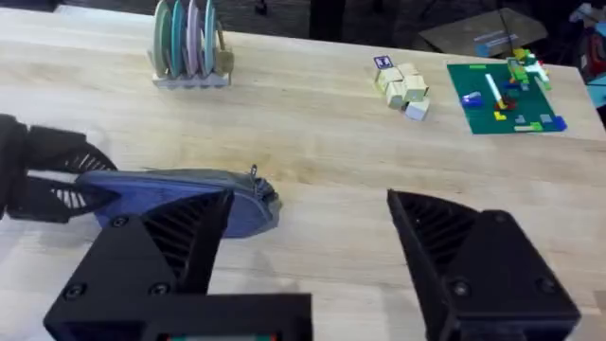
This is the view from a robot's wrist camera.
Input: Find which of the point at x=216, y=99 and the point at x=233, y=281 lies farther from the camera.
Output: The point at x=216, y=99.
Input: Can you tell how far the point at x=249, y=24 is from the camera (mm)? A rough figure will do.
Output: Around 2020mm.
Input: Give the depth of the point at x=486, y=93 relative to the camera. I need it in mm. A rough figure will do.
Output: Around 622mm.
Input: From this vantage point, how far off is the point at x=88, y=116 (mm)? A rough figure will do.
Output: Around 554mm.
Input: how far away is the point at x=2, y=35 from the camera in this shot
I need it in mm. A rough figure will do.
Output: Around 638mm.
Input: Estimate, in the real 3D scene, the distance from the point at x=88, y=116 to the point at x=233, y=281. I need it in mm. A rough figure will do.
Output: Around 360mm.
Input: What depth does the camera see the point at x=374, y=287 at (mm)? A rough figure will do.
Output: Around 445mm.
